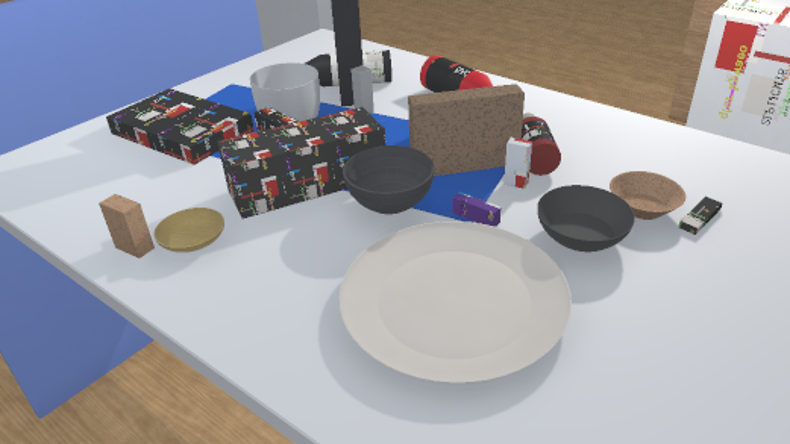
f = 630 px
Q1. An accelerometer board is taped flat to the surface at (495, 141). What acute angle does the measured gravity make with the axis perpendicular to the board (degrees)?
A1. 90°

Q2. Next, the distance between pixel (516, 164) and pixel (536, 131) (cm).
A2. 7.9 cm

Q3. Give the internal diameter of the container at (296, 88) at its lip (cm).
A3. 11.0 cm

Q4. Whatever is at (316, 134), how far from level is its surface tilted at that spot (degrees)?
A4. 0°

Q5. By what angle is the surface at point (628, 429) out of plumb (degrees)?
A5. 90°

